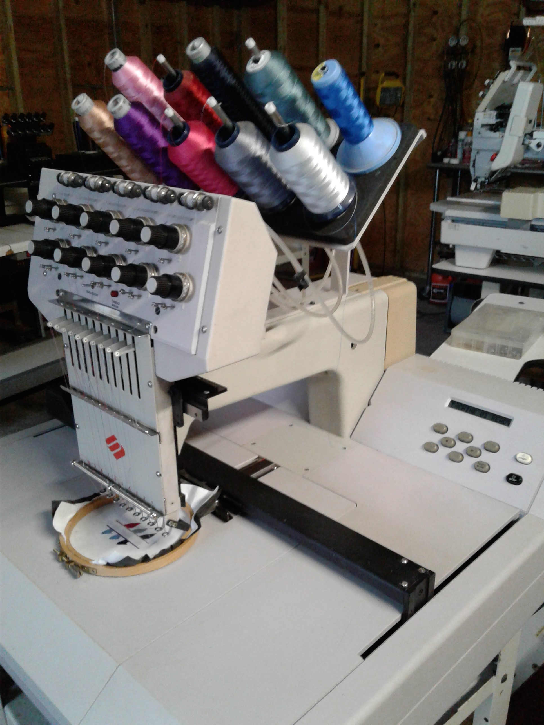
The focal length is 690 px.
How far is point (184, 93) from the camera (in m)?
0.938
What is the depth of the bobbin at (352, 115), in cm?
80.3
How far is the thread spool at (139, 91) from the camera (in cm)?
102.2
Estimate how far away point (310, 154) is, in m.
0.744
